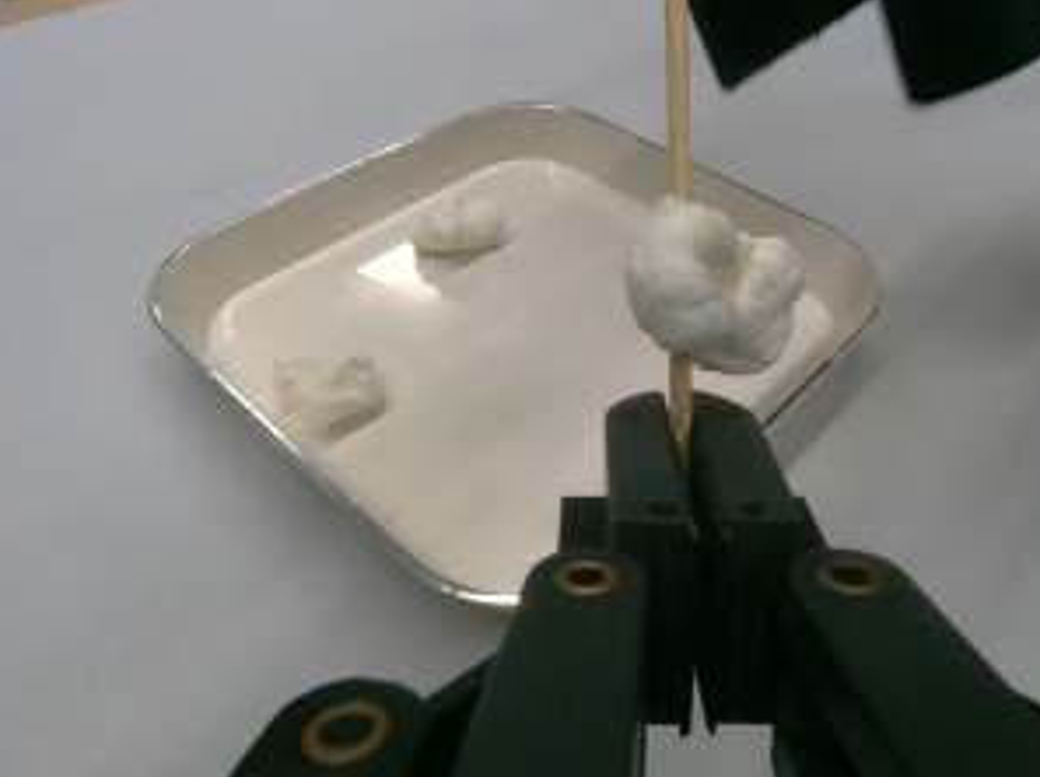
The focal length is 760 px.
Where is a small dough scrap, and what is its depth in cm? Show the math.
Pixel: (463, 222)
Endpoints: (418, 224), (505, 224)
Apparent span = 505 - 418 = 87 px
Real span ≈ 2.6 cm
Distance = focal length * real span / apparent span = 760 * 2.6 / 87 = 22.7 cm
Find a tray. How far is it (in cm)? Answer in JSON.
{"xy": [509, 351], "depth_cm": 20.2}
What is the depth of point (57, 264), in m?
0.223
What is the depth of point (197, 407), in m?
0.188
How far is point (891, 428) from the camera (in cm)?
19.2
